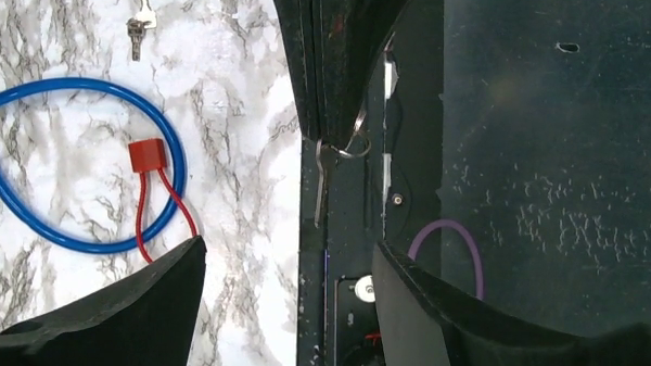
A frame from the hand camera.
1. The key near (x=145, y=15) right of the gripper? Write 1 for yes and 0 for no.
0
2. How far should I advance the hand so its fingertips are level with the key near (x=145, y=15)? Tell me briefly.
Looks like 348mm.
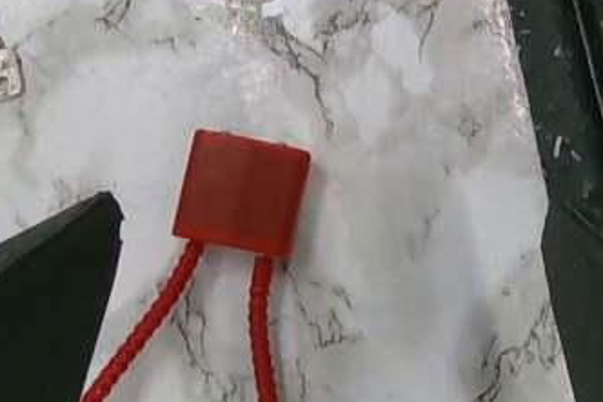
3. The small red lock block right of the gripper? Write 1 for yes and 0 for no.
0
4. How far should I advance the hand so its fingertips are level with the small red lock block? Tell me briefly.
Looks like 33mm.
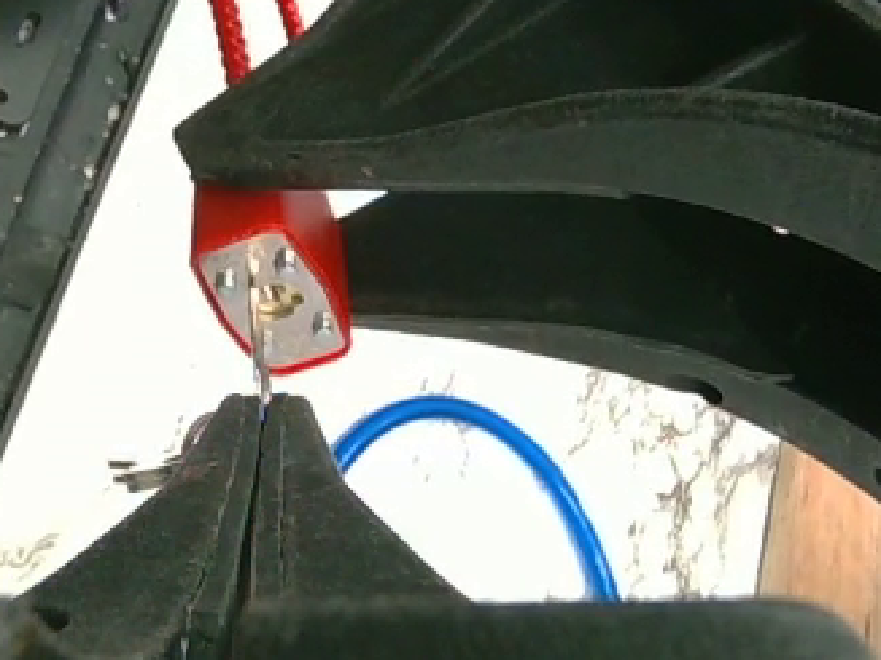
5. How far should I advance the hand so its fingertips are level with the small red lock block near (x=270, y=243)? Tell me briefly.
Looks like 28mm.
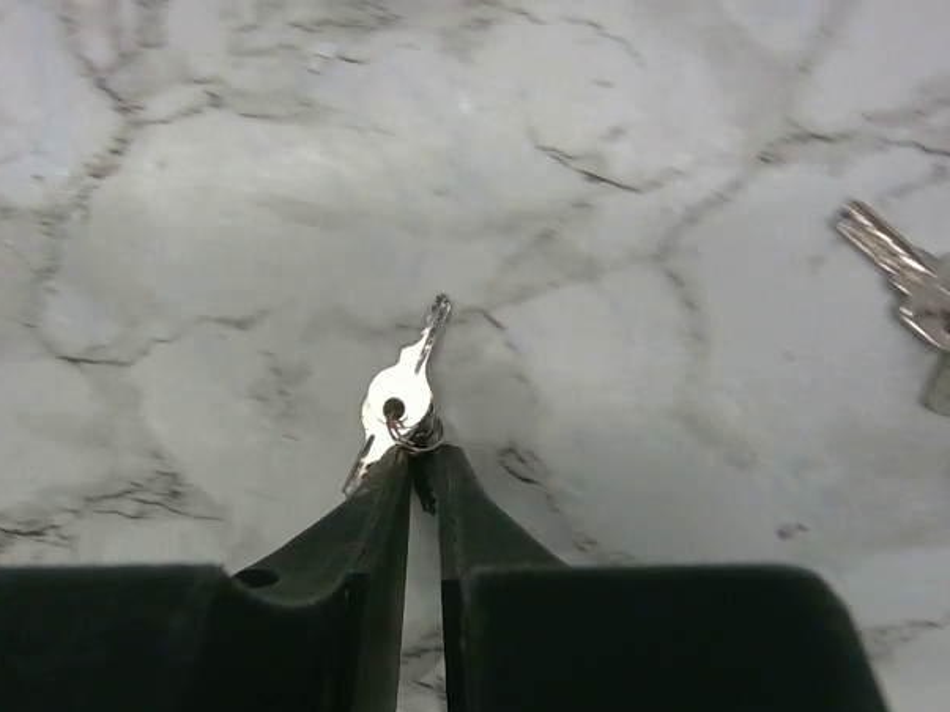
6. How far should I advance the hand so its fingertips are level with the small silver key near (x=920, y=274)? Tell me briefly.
Looks like 24mm.
